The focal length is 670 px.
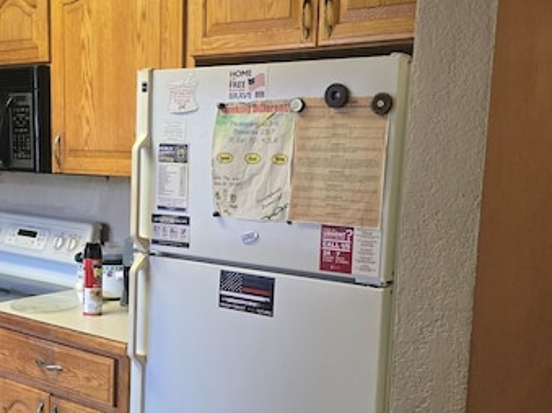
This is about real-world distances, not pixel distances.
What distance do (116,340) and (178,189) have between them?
0.57 meters

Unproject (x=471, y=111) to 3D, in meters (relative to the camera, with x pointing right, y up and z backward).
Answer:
(0.32, 0.15, -1.16)

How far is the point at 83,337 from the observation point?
2.01 metres

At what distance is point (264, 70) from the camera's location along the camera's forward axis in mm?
1552

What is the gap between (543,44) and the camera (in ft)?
4.65

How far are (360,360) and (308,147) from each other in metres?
0.47

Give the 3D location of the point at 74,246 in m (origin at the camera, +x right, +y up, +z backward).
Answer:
(-0.84, -0.16, -2.71)

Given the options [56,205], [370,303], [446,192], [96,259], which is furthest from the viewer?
[56,205]

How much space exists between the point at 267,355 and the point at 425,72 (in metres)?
0.72

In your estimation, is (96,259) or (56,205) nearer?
(96,259)

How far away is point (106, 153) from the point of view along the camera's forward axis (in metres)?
2.35

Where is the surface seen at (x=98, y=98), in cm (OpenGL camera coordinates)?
(-63, 38, -235)

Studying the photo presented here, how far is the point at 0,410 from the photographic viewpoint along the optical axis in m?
2.23

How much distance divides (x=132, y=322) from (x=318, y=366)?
53 cm

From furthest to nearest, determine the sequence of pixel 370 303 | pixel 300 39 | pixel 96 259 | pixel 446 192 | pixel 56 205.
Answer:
pixel 56 205 → pixel 96 259 → pixel 300 39 → pixel 370 303 → pixel 446 192

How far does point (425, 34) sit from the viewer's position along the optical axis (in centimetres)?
120

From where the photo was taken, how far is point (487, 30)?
1.15 meters

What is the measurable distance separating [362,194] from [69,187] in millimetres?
1797

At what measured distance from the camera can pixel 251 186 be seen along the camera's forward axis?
1.56 metres

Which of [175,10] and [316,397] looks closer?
[316,397]

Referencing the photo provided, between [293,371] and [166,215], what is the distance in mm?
503

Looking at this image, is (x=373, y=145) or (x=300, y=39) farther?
(x=300, y=39)

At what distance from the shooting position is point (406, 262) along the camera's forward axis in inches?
48.7
